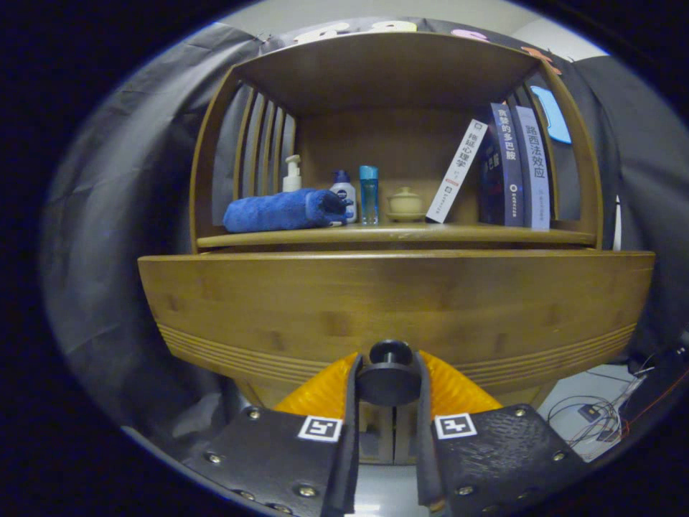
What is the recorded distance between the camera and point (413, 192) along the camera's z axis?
1.740 feet

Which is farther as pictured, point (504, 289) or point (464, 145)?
point (464, 145)

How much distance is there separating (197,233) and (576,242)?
496 mm

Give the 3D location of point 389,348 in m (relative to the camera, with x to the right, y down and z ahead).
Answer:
(0.026, 0.064, 0.134)

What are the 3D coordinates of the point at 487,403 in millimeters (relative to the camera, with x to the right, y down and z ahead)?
(57, 71, 67)

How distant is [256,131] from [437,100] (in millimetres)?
429

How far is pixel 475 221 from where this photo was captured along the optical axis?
1.624 ft

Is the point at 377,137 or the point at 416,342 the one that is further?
the point at 377,137

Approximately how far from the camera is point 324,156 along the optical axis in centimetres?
56.3

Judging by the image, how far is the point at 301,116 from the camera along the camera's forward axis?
0.540 meters

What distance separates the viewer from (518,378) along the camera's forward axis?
0.411ft

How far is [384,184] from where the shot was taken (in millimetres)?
543

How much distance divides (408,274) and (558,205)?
1.063 ft

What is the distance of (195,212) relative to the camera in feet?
0.908

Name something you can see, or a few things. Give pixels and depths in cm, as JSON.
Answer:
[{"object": "rolled blue towel", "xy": [284, 210], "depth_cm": 30.1}, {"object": "round black knob", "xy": [390, 375], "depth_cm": 10.6}, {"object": "countertop", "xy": [399, 235], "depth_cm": 22.6}, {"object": "pump bottle", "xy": [292, 174], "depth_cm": 49.0}, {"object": "little lidded pot", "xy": [405, 203], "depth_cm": 44.2}]

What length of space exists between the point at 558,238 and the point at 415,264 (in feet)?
0.673

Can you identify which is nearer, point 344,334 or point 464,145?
point 344,334

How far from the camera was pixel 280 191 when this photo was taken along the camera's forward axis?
0.501 metres
